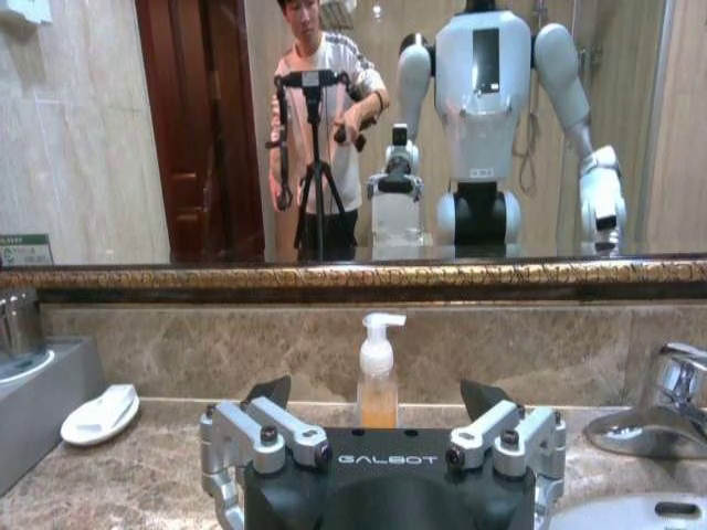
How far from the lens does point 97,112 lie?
0.902 meters

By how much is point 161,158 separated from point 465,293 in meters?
1.015

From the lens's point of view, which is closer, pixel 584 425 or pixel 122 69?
pixel 584 425

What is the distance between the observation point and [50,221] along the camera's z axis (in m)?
0.777

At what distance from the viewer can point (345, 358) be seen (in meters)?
0.552

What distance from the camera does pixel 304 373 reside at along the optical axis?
1.847ft

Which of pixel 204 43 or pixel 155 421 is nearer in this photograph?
pixel 155 421

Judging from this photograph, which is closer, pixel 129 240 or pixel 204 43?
pixel 129 240

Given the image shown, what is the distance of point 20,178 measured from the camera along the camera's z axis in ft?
2.356

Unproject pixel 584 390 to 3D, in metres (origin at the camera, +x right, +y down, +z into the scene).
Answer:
(0.339, 0.134, 0.528)

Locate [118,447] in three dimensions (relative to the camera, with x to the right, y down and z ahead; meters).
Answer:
(-0.334, 0.188, 0.505)

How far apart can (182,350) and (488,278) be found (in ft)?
1.555

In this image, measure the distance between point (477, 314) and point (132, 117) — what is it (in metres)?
1.021

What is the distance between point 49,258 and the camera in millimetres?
552

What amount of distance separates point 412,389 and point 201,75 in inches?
63.59

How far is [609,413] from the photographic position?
51.9 cm

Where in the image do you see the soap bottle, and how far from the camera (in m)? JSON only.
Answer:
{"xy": [378, 384], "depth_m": 0.432}

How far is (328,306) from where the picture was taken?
539 mm
